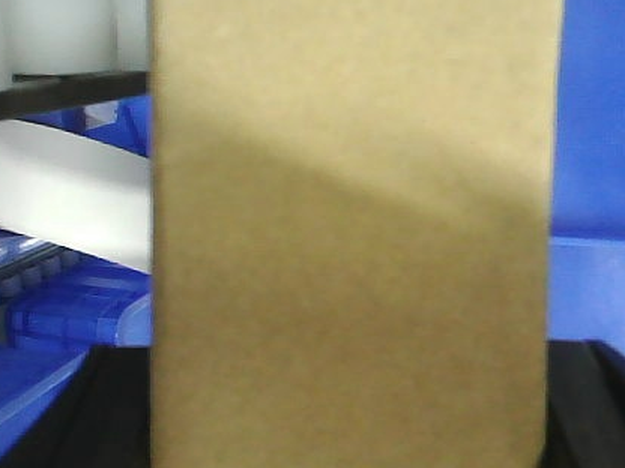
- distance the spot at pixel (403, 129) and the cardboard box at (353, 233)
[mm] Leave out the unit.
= 14
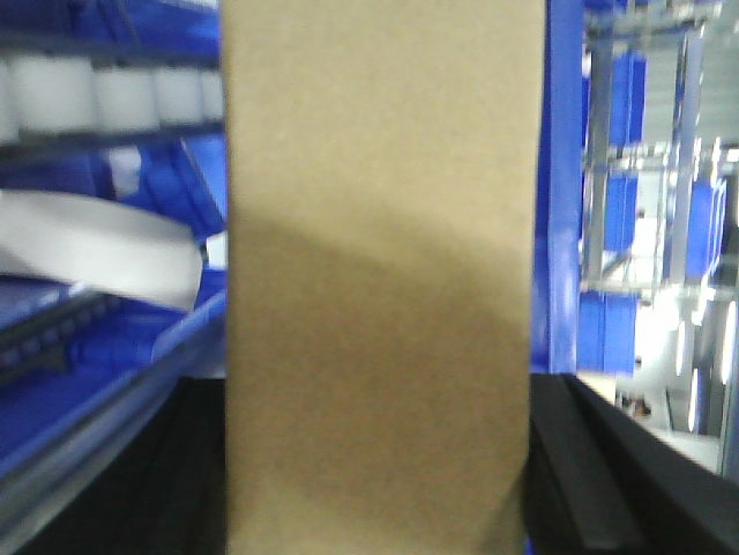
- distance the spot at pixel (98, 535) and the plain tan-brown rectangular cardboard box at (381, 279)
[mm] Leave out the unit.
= 51
